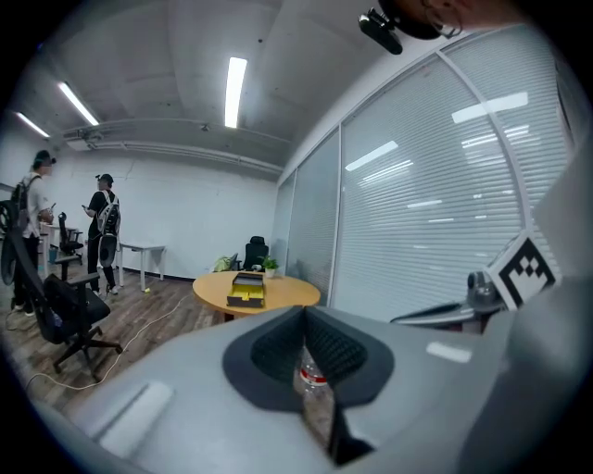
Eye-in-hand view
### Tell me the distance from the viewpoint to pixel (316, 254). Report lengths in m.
Estimated at 1.38m.

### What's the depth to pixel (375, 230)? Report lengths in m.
That's 0.80m.

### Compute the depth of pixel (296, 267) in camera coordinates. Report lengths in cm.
Roughly 175cm.

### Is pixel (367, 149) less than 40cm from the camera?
No.

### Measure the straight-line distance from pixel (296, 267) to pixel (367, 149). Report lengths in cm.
Best guess: 146cm.

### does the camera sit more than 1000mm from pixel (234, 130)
Yes.

